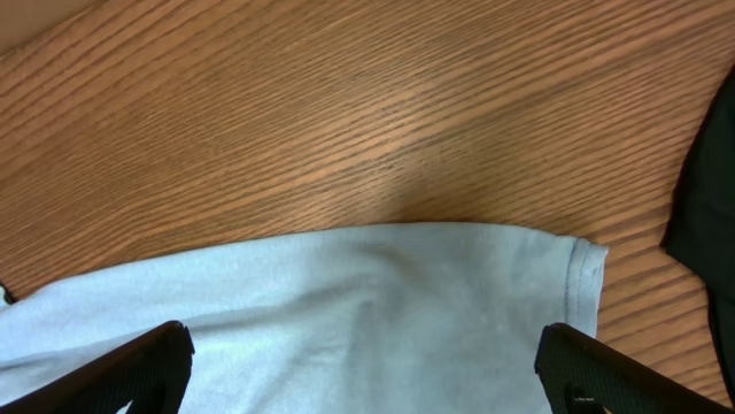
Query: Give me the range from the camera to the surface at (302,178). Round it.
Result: It's roughly 9 inches from the lens.
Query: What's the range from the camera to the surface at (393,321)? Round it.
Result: Approximately 9 inches.
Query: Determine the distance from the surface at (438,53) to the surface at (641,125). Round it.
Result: roughly 5 inches
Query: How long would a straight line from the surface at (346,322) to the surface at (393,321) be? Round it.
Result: The distance is about 1 inch.
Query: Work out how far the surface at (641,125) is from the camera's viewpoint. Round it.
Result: 8 inches from the camera.
